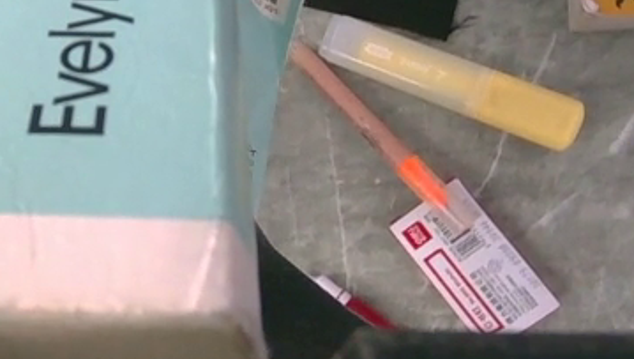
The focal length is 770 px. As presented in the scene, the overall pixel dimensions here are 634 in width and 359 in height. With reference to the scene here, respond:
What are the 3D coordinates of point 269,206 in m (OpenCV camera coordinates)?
(-0.025, 0.013, 0.387)

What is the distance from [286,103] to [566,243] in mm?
141

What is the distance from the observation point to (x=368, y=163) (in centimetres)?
38.1

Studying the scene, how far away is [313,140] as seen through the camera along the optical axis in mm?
384

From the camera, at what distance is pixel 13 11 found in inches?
2.92

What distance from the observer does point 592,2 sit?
1.113 feet

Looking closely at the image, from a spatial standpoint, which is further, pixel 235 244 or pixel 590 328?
pixel 590 328

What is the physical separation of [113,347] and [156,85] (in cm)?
2.5

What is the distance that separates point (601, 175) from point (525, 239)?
0.142ft

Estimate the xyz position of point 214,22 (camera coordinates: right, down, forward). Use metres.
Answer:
(-0.010, -0.016, 0.076)

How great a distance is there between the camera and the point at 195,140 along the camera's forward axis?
0.213 ft

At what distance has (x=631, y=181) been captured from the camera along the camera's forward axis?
1.203 feet

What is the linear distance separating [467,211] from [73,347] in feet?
1.041

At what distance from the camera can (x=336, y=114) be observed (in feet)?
1.255

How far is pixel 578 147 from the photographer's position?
1.210 feet

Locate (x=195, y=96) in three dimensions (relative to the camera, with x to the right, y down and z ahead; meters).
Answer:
(-0.011, -0.007, 0.068)

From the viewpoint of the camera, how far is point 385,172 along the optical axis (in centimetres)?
38.0

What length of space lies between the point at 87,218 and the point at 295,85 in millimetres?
331

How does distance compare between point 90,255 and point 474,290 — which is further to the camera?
point 474,290

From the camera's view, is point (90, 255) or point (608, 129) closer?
point (90, 255)
